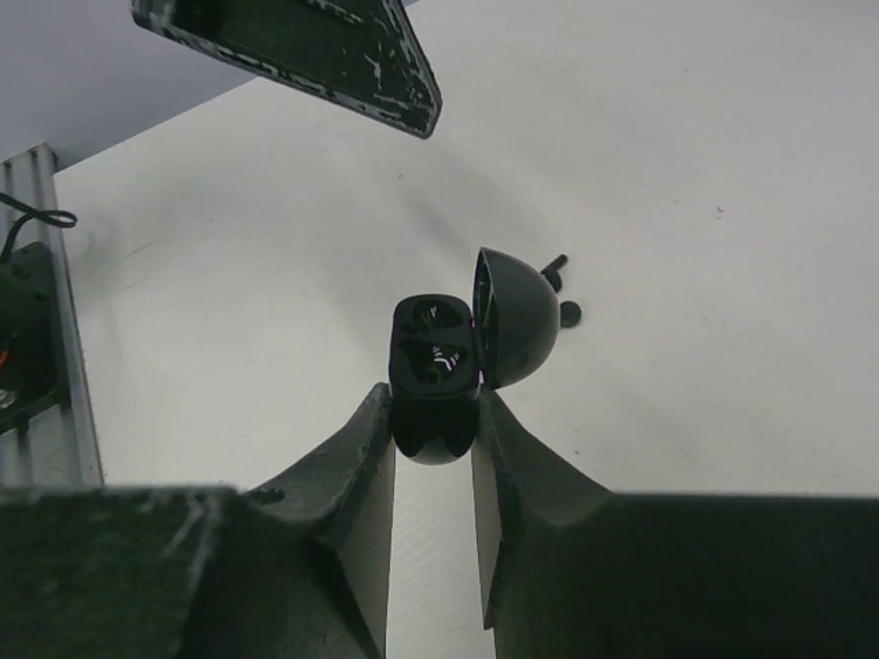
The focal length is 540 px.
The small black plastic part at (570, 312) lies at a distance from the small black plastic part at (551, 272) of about 3.4 cm.
